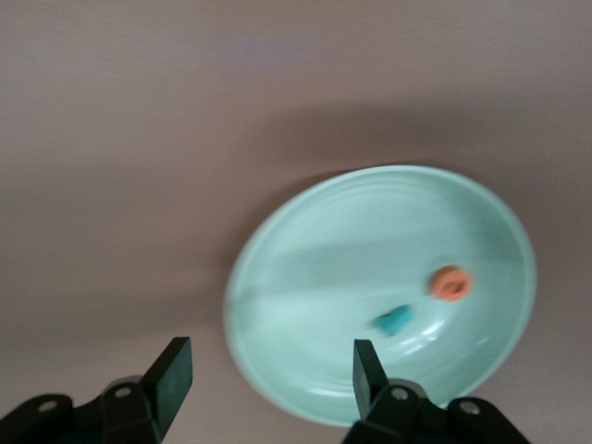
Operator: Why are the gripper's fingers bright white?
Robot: They aren't white; the gripper's fingers are black.
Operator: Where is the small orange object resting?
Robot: It is resting in the pale green dish, near a small teal piece.
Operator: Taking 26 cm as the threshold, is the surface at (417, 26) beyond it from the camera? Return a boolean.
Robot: false
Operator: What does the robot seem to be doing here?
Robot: It seems to be moving its open gripper near a dish holding two small objects, perhaps to pick one up or after placing one.
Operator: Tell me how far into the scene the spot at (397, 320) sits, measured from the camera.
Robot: Estimated at 25 cm.
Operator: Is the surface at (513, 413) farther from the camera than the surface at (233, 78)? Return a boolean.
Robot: true
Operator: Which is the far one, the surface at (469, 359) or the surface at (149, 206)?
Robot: The surface at (469, 359) is deeper.
